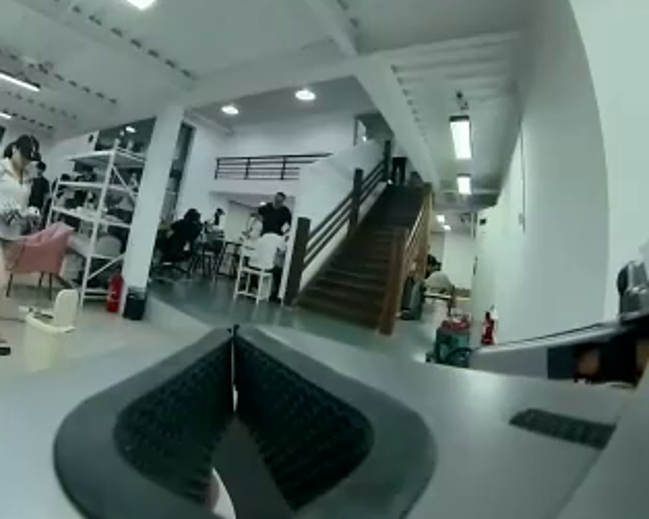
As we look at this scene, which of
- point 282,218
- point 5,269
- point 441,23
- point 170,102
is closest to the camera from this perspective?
point 5,269

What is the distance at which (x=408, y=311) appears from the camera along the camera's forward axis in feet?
17.224

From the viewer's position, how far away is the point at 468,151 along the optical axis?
12.015ft

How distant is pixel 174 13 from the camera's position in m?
1.819

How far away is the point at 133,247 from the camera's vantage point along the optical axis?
316.4 cm

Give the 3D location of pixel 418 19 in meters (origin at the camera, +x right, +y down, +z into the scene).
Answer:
(0.808, -1.677, 1.919)

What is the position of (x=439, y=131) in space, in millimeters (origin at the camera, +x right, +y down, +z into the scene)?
(1578, -1595, 3965)

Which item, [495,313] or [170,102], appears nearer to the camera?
[170,102]

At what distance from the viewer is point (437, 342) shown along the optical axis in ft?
9.898

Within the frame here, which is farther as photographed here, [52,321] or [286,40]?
[286,40]

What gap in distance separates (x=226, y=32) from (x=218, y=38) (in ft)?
0.493

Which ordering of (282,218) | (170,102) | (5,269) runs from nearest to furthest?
(5,269), (170,102), (282,218)

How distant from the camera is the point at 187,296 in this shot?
3.672 m

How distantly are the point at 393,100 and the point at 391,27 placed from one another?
34.70 inches

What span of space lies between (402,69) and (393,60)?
0.147 metres

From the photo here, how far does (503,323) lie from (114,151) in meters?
4.667

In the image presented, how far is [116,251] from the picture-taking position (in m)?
3.184

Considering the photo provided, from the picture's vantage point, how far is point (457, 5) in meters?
1.732

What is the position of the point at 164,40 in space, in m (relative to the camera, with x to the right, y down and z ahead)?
(-1.443, -2.069, 2.198)

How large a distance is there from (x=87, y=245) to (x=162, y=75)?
2.180 metres

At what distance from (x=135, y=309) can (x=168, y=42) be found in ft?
9.569

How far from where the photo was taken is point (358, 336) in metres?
3.676

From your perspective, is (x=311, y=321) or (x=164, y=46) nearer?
(x=164, y=46)
